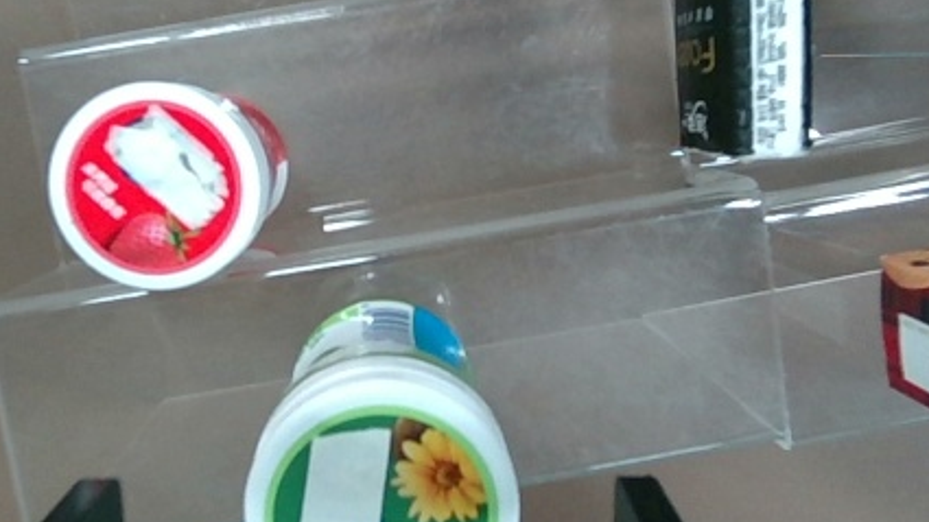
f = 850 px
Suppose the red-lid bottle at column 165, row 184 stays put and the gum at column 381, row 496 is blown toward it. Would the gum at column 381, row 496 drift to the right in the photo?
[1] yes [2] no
2
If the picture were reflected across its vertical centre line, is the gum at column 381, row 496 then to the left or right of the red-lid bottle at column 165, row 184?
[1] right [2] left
2
